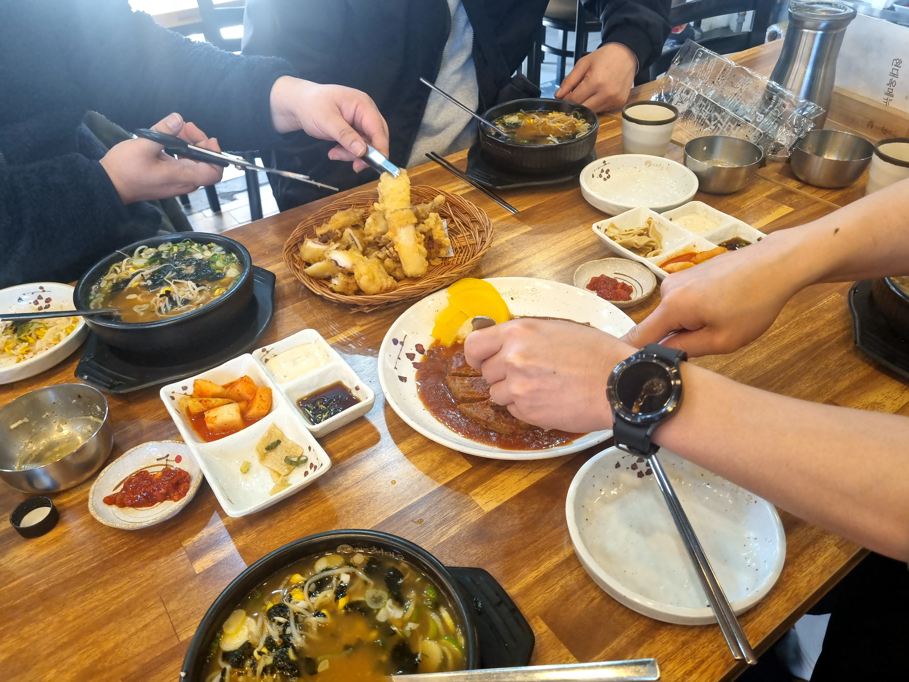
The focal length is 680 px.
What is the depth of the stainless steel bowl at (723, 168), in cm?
90.8
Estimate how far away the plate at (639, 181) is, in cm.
89.8
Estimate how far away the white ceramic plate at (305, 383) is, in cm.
64.0
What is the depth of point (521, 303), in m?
0.628
